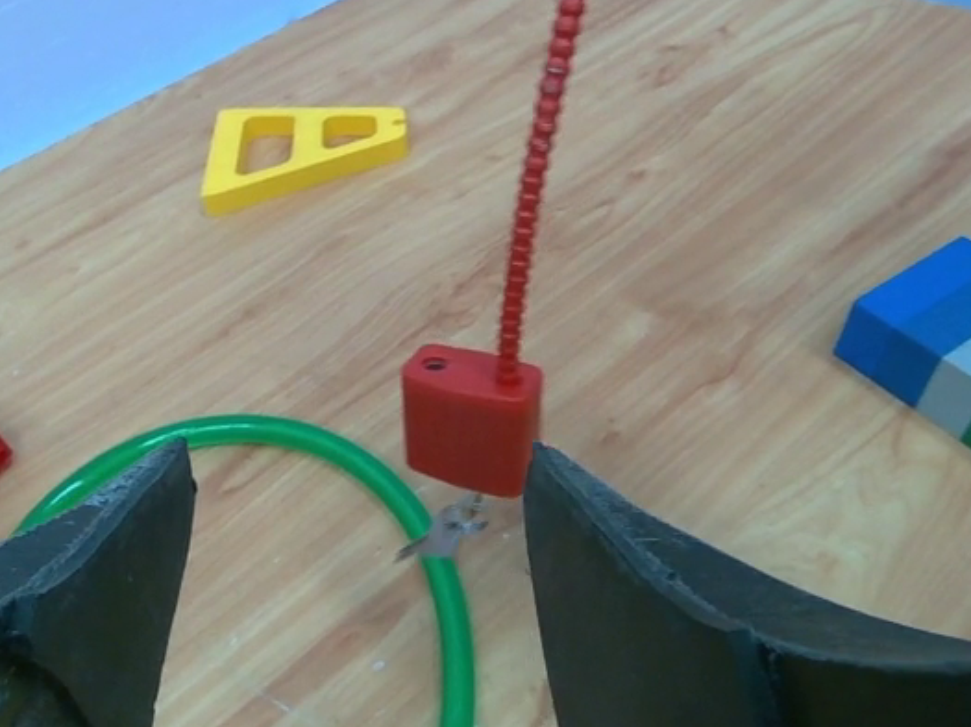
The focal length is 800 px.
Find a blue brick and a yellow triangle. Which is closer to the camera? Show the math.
Blue brick: at (957, 263), depth ≈ 32.1 cm
Yellow triangle: at (319, 165), depth ≈ 47.4 cm
Depths: 32.1 < 47.4
Answer: blue brick
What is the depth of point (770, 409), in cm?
32.7
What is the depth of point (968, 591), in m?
0.267
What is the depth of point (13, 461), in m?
0.375
